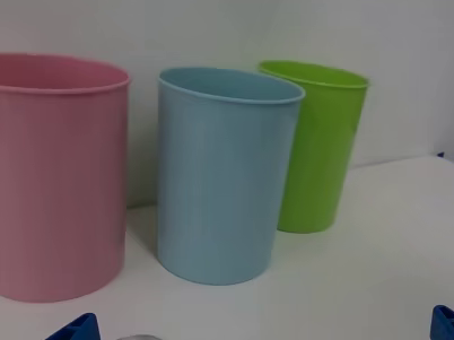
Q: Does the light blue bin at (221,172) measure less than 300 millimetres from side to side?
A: Yes
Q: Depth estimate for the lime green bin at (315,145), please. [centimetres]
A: About 59.5 centimetres.
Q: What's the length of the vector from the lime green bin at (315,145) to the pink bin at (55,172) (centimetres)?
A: They're about 32.4 centimetres apart.
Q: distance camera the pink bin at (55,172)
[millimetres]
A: Close to 402 millimetres.
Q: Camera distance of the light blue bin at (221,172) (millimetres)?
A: It's 460 millimetres away.
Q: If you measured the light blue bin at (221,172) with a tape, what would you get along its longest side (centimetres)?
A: 26.8 centimetres, roughly.
